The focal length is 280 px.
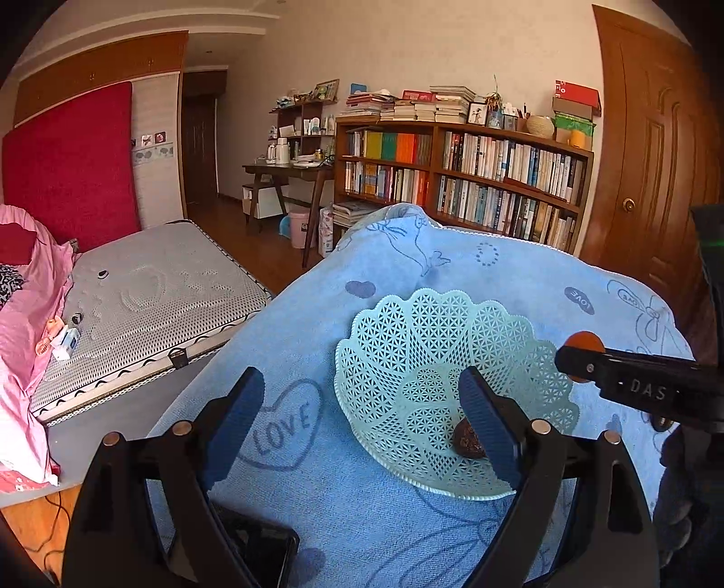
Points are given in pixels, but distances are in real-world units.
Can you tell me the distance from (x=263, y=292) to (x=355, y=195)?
1.093 m

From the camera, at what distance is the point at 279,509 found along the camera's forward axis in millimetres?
137

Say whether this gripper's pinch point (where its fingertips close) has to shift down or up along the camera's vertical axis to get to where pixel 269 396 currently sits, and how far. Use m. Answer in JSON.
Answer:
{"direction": "down", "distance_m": 0.038}

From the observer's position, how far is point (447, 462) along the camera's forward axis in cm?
18.5

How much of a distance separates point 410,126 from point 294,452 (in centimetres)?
166.7

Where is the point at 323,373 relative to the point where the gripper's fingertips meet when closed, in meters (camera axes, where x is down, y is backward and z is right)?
(0.025, -0.077, -0.027)

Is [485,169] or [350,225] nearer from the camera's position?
[485,169]

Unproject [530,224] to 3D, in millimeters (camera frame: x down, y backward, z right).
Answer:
(-349, -1137, 831)

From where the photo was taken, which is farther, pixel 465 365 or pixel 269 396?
pixel 465 365

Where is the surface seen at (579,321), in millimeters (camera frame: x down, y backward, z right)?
(41, -341, 352)

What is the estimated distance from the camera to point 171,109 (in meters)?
2.155

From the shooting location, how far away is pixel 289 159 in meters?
2.231

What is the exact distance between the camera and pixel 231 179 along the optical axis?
4.074 metres

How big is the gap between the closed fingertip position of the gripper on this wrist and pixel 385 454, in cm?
7.5

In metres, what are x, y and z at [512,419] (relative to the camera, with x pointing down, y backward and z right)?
(0.040, -0.074, 0.050)

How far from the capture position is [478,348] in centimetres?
27.8

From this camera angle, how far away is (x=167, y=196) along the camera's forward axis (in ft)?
8.488

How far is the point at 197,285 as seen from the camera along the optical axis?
1.063 metres

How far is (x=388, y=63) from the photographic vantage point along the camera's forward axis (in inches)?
57.52

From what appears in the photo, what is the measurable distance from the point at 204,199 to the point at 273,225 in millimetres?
2516

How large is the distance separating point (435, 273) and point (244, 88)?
4.411m

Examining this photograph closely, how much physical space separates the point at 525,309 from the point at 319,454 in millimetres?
350

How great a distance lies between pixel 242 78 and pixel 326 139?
2543mm

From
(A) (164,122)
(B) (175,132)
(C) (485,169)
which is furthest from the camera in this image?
(B) (175,132)

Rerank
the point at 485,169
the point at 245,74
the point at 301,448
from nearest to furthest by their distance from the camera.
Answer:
the point at 301,448 < the point at 485,169 < the point at 245,74

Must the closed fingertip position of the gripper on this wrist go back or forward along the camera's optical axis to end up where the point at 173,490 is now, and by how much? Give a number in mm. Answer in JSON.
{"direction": "back", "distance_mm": 86}

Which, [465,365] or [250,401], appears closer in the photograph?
[250,401]
